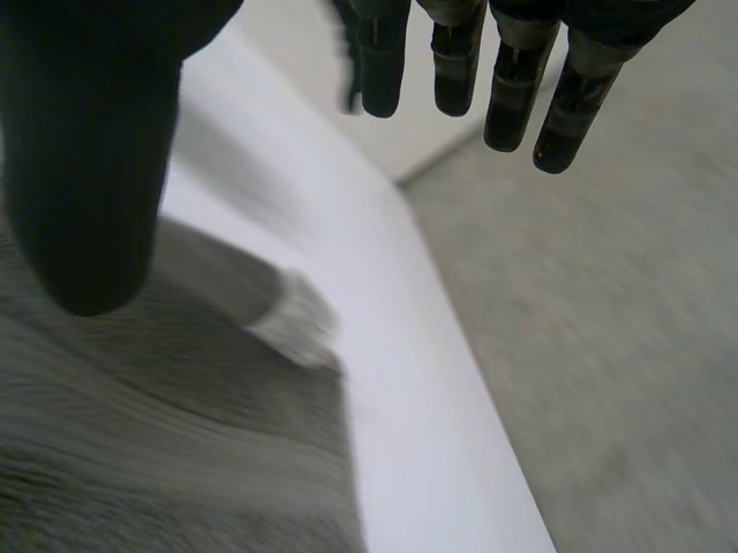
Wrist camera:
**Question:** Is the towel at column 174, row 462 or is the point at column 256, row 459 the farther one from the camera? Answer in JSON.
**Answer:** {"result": "point at column 256, row 459"}

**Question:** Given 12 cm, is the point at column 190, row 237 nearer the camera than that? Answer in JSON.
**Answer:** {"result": false}

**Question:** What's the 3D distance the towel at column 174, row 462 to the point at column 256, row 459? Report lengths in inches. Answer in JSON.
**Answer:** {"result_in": 1.8}

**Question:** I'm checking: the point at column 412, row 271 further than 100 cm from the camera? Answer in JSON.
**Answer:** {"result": false}

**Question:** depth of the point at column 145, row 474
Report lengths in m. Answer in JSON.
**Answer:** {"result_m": 0.170}

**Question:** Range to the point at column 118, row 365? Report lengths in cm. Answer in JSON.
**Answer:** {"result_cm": 18.5}

